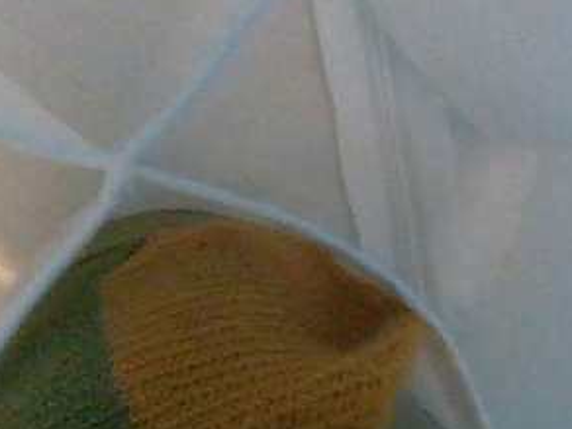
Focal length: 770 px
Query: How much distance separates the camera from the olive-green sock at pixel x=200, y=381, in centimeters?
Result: 8 centimeters, roughly.
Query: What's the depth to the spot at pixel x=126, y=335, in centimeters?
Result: Close to 9 centimeters.
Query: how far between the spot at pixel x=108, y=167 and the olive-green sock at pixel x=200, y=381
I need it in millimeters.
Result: Roughly 93 millimeters.
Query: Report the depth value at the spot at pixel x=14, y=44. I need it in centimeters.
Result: Roughly 16 centimeters from the viewpoint.
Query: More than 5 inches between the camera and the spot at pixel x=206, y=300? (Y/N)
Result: N.
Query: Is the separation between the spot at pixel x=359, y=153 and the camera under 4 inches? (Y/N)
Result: N.
